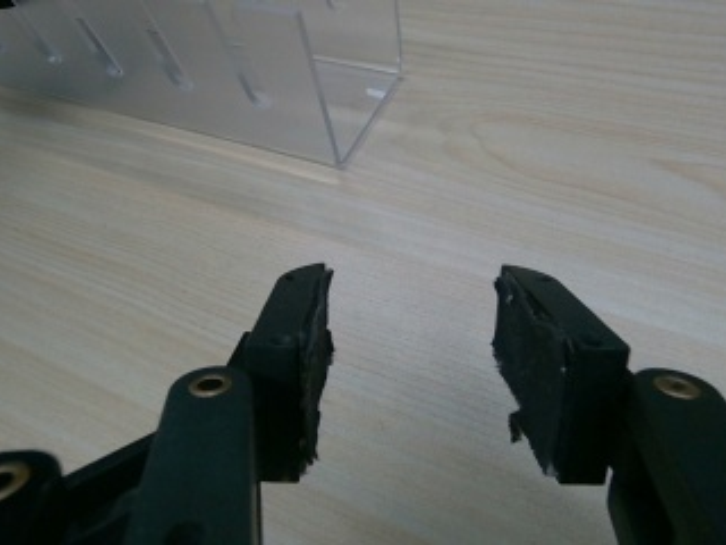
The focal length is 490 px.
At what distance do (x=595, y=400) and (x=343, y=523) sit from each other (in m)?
0.086

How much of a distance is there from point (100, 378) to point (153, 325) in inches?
0.91

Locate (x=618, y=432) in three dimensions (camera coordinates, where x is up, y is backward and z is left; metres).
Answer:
(-0.023, -0.070, -0.037)

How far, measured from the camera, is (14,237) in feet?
0.678

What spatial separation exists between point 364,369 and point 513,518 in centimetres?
5.8

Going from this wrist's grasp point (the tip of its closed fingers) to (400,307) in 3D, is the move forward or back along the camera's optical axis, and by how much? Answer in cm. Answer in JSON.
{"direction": "forward", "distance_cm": 5.0}

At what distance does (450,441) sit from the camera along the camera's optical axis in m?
0.138

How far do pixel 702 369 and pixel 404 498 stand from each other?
0.091 meters

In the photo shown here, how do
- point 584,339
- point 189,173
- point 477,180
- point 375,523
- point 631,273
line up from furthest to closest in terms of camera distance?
point 189,173
point 477,180
point 631,273
point 375,523
point 584,339

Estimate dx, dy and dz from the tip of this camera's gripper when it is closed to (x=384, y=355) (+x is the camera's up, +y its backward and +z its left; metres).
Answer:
(-0.019, -0.042, 0.003)

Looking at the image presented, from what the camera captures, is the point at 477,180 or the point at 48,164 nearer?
the point at 477,180

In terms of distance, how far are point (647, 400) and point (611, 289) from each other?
101 millimetres

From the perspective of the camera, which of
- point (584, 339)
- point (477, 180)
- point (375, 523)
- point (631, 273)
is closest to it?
point (584, 339)

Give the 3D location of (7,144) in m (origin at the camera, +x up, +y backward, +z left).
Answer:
(0.063, -0.242, 0.174)

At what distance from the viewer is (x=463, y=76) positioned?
0.721 feet

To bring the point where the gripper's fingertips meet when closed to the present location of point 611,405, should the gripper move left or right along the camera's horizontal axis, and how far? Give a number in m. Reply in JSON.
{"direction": "right", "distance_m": 0.025}

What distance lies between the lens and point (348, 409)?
0.482 feet

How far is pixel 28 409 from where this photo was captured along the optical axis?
16.2 cm

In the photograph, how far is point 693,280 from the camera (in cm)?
15.2

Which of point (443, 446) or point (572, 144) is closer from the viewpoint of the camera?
point (443, 446)

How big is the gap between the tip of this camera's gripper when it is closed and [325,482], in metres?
0.061

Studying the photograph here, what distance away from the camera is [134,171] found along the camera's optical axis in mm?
218

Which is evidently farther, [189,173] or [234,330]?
[189,173]

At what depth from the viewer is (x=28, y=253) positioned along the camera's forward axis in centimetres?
20.0

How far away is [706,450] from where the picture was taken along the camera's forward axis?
5.5 cm

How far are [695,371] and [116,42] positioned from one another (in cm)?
23.1

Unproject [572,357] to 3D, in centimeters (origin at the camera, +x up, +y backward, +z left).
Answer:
(-1.2, -6.9, -3.0)
